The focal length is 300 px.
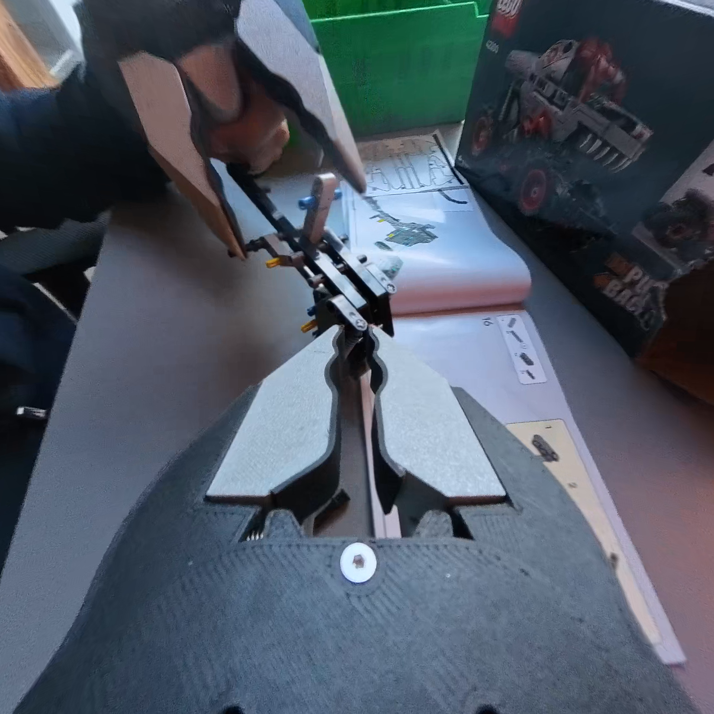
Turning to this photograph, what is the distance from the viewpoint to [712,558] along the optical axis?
146mm

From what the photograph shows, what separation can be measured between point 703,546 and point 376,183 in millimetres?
358

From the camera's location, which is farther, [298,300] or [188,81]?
[298,300]

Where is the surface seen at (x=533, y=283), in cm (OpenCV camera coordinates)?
(14.2, -5.9, 24.0)

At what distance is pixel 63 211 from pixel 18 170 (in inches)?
1.68

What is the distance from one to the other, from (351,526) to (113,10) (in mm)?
272

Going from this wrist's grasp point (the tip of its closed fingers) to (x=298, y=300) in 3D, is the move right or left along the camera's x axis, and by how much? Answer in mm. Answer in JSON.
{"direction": "left", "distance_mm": 46}

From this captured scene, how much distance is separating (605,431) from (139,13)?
32.3 cm

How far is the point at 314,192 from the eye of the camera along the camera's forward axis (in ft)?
0.453

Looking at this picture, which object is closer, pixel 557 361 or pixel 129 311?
pixel 557 361

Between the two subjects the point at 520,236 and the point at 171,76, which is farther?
the point at 520,236

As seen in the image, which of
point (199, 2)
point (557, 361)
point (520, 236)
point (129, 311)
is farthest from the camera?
point (520, 236)

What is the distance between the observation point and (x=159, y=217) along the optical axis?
0.301 metres

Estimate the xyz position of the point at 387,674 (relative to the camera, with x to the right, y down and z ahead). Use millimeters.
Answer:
(4, 41, 39)

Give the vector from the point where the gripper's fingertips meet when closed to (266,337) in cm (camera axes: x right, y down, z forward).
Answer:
(-6.7, -0.1, 7.0)

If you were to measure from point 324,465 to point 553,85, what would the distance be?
28.1 centimetres

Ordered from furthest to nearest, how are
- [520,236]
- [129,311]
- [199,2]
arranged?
[520,236], [129,311], [199,2]

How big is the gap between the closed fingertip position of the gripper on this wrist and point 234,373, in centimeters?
10.5

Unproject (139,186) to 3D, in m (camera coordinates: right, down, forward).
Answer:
(-0.222, -0.174, 0.306)

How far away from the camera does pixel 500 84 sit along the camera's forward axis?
0.240 meters

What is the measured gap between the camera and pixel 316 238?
159 millimetres

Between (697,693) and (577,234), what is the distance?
245mm

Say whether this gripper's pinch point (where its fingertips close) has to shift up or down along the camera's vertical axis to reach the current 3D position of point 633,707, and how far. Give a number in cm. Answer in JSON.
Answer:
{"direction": "down", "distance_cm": 5.7}

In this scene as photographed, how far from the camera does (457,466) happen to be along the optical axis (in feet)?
0.232

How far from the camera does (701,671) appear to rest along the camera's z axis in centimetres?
12.6

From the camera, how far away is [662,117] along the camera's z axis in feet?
0.502

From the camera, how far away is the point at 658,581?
142 mm
